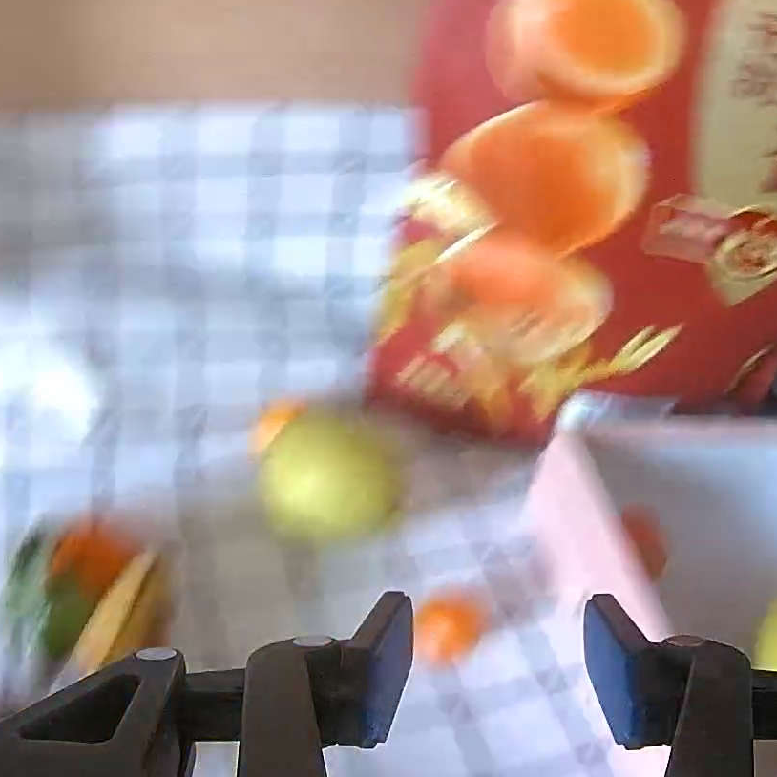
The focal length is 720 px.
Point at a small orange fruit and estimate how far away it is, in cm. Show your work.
Position in the image: (451, 619)
Endpoints: (425, 601), (471, 647)
Span in pixels = sqrt((471 - 425)^2 + (647 - 601)^2) = 65 px
Actual span ≈ 3.0 cm
Distance from the camera = focal length * actual span / span in pixels = 720 * 3.0 / 65 = 33.2 cm
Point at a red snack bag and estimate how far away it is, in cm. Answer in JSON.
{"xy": [684, 46], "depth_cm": 28.6}
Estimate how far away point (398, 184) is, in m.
0.40
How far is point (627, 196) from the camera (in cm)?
32.8
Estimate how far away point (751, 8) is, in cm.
27.8
